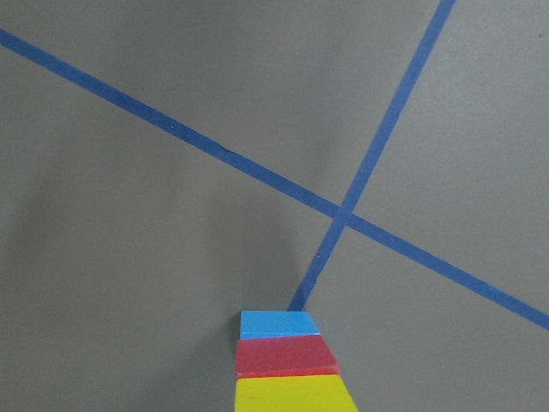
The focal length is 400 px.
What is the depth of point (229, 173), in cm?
28.5
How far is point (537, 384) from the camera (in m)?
0.300
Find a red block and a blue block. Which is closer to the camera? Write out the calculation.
Red block: pixel (286, 356), depth ≈ 20.9 cm
Blue block: pixel (252, 319), depth ≈ 26.8 cm
Comparison: 20.9 < 26.8
Closer: red block
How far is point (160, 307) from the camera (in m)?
0.284
